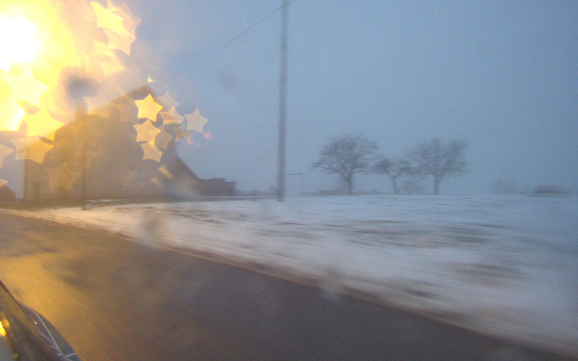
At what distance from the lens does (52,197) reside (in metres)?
25.2

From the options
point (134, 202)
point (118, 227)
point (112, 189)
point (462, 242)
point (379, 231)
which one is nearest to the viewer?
point (462, 242)

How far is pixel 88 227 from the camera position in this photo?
11.1 metres

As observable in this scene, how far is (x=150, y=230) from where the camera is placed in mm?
9500

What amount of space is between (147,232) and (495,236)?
928cm

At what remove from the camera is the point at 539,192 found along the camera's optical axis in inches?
1476

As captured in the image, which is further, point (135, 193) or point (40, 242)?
point (135, 193)

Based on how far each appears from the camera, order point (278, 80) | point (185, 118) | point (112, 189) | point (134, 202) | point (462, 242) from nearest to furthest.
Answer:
point (278, 80), point (185, 118), point (462, 242), point (134, 202), point (112, 189)

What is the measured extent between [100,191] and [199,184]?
41.9 ft

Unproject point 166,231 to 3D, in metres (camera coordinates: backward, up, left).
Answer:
(-9.27, -1.56, 3.66)

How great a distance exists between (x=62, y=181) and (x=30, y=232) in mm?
15777

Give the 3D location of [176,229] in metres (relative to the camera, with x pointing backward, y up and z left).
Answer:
(-9.34, -1.53, 3.35)

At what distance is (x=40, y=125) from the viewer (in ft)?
6.96

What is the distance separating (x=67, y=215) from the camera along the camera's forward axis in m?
15.1

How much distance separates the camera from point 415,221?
29.5 feet

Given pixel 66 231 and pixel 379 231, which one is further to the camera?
pixel 66 231

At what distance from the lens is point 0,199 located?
1486 inches

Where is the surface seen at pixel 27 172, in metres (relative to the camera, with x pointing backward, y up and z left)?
(-31.17, 0.70, 26.65)

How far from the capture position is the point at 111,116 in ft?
89.5

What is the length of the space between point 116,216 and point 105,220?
46cm

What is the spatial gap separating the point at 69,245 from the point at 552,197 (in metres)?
47.5

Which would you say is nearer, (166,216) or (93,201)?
(166,216)

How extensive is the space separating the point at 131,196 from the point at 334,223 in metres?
25.4
